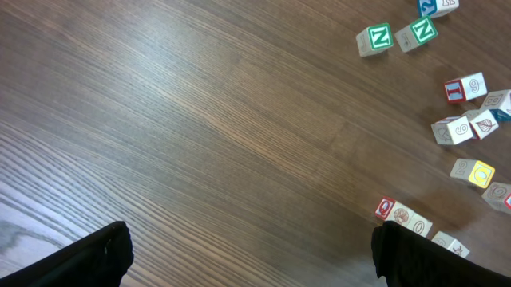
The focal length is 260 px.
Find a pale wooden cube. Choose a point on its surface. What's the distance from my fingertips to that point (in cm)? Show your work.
Where the fingertips would meet: at (253, 235), depth ≈ 9.5 cm
Pale wooden cube: at (453, 132), depth ≈ 33.3 cm
Ahead = object depth - fingertip depth = 33.3 - 9.5 = 23.8 cm
Right of the fingertips ≈ 25.8 cm
Down from the fingertips ≈ -4.8 cm
Total distance = √(ahead² + right² + down²) = √(23.8² + 25.8² + (-4.8)²) = 35.4 cm
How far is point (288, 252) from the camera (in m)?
0.35
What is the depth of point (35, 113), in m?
0.32
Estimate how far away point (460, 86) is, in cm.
33.7
